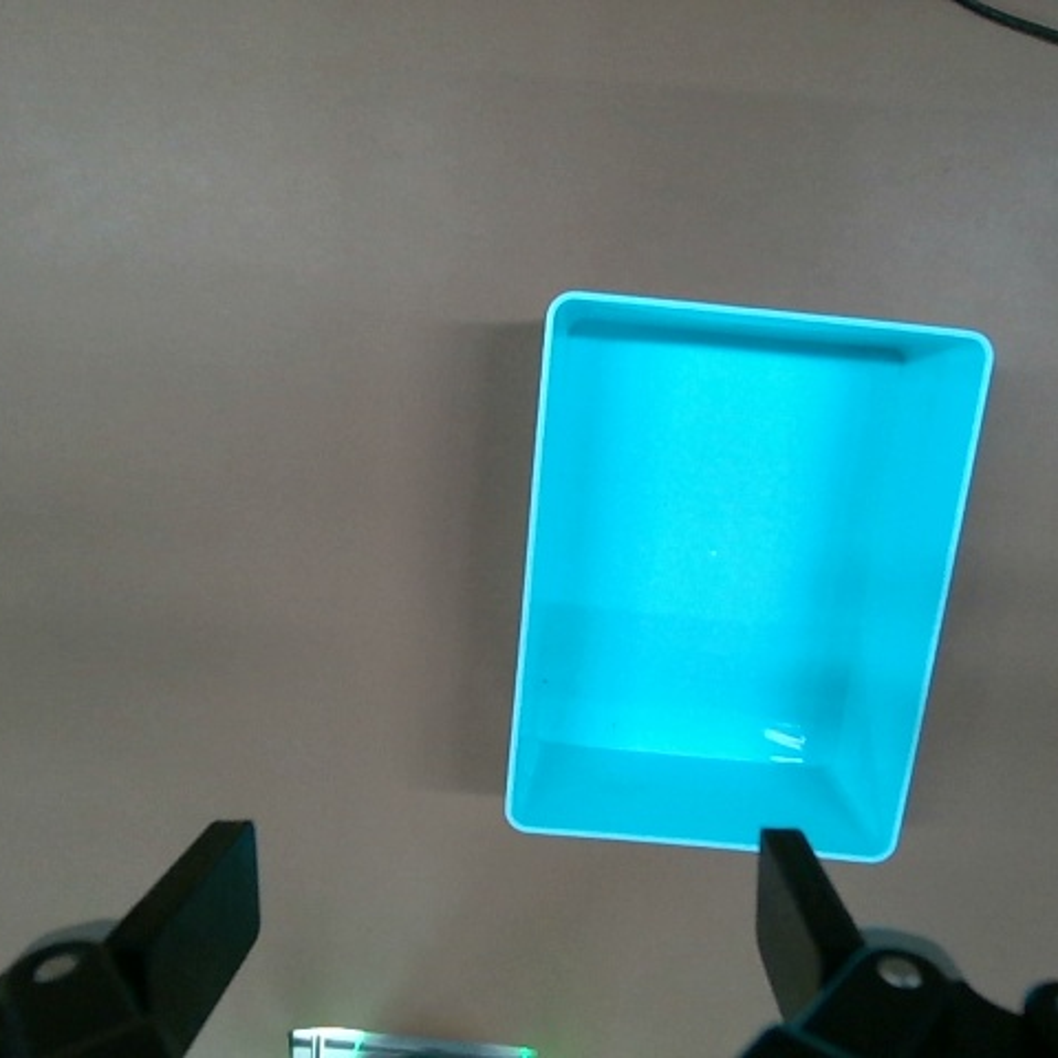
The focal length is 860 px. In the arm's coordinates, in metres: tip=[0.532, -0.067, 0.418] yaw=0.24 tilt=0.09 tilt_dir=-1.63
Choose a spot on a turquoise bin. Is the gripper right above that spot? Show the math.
Turquoise bin: pixel (750, 474)
Where the gripper would land: (564, 507)
Error right in the image ≈ 0.118 m
Error up in the image ≈ 0.019 m
Image right, in the arm's axes = (cos(yaw), sin(yaw)) = (cos(0.24), sin(0.24)) = (0.971, 0.238)
Image up, in the arm's axes = (-sin(yaw), cos(yaw)) = (-0.238, 0.971)
Move = error right × image right + error up × image up = 0.118 × (0.971, 0.238) + 0.019 × (-0.238, 0.971) = (0.110, 0.047) m
Goal = tip + move = (0.532, -0.067) + (0.110, 0.047) = (0.642, -0.020) m
Distance to move = √(0.110² + 0.047²) = 0.120 m
Lined up (within 0.02 m)? 0.120 ≥ 0.02, so no
